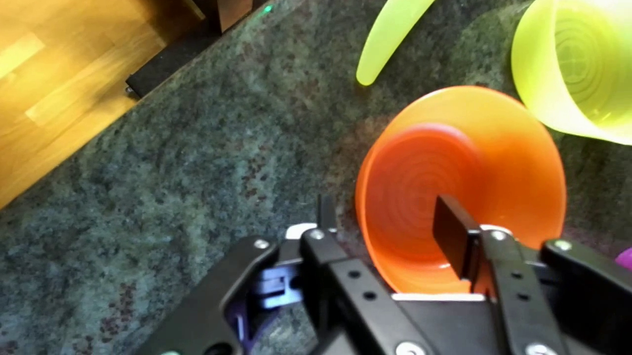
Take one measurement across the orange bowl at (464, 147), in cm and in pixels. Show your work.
Real span ≈ 11.6 cm
Edges: (365, 242), (547, 132)
Span in pixels = √((547 − 365)² + (242 − 132)²) = 213 px
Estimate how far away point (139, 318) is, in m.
0.200
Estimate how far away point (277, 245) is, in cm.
12.0
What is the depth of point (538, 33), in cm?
20.7
